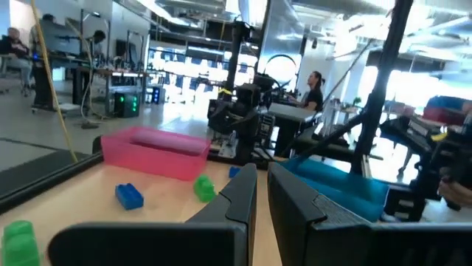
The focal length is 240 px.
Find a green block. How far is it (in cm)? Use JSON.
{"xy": [203, 187], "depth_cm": 50.7}
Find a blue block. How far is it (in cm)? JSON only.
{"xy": [130, 198], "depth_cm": 43.8}
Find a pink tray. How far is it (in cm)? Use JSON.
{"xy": [150, 151], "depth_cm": 57.6}
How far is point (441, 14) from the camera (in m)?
3.97
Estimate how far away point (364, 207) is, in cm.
48.7
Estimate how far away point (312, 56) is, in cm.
451.6
